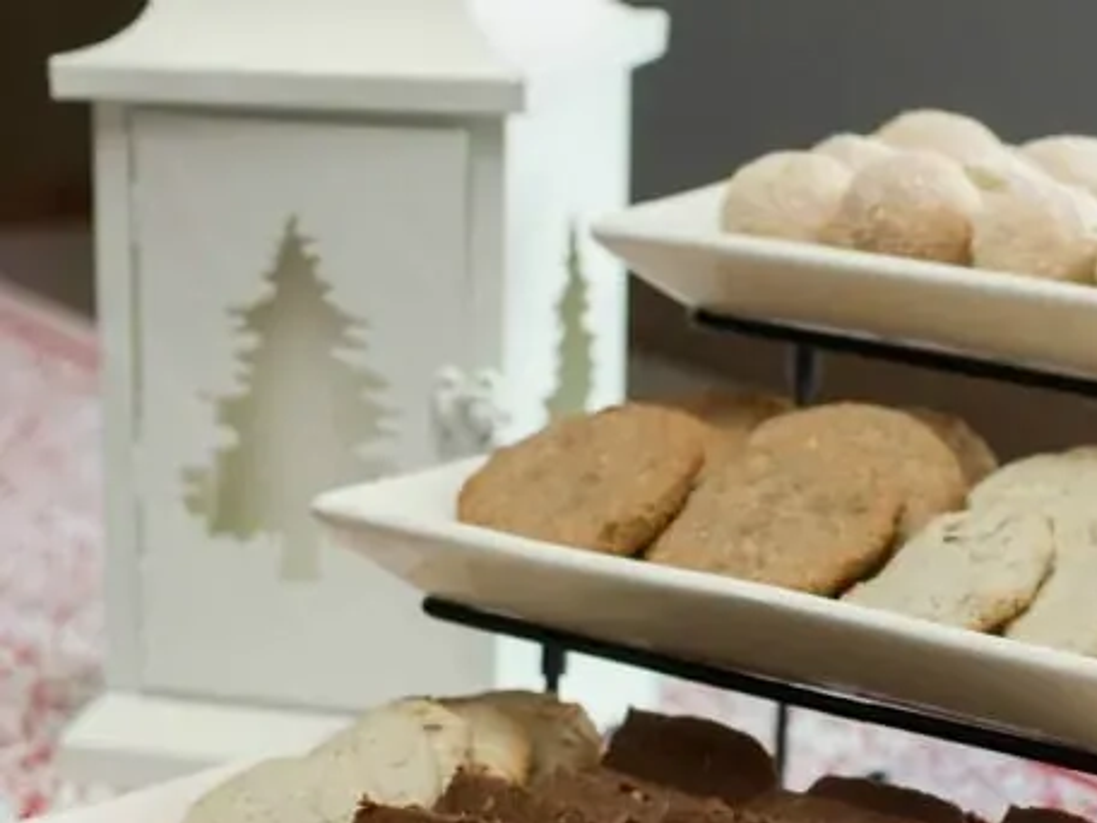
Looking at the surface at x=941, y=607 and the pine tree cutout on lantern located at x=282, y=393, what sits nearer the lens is the surface at x=941, y=607.
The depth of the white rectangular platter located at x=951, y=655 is 105 cm.
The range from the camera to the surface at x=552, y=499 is 113 cm.
